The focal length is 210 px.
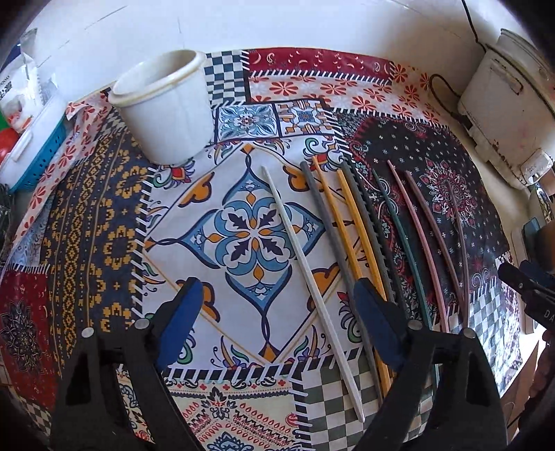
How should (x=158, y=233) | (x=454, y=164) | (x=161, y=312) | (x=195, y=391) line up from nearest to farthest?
(x=161, y=312)
(x=195, y=391)
(x=158, y=233)
(x=454, y=164)

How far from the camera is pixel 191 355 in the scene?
0.124m

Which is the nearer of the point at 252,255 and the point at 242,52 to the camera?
the point at 252,255

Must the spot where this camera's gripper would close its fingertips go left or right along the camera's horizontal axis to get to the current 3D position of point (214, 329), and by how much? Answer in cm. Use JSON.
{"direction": "left", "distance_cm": 4.5}

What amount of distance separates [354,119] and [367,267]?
185 millimetres

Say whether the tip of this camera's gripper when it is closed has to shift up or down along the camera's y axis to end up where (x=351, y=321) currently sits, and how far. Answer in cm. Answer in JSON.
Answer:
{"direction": "down", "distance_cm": 3.9}

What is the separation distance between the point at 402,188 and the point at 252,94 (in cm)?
21.7

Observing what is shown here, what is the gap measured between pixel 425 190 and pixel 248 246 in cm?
19.7

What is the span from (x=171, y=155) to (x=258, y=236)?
0.376ft

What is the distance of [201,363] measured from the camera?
12.2 centimetres

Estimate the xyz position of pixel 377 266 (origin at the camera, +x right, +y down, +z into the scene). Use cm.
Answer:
(8.0, 3.5, 15.5)

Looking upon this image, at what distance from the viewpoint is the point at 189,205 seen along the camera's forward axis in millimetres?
172

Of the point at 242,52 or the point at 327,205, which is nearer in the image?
the point at 327,205

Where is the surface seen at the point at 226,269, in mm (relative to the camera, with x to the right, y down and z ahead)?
(-38, 34, 153)

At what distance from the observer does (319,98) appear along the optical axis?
24.3cm

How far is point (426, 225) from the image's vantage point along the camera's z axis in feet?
0.582

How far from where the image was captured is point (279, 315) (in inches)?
5.56

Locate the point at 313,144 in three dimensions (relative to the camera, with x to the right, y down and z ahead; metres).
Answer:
(0.036, -0.081, 0.208)

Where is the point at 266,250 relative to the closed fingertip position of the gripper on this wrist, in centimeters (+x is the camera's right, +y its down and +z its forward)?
(-0.9, -1.4, 3.0)

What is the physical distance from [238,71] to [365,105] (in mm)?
194

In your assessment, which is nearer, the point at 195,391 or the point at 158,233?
the point at 195,391

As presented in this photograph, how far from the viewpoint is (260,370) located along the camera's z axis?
0.124m

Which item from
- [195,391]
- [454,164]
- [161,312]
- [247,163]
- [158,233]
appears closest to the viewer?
[161,312]

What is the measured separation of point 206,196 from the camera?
0.177m

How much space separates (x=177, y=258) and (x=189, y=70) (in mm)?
146

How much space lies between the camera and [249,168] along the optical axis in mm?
189

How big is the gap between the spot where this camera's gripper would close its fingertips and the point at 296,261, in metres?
0.032
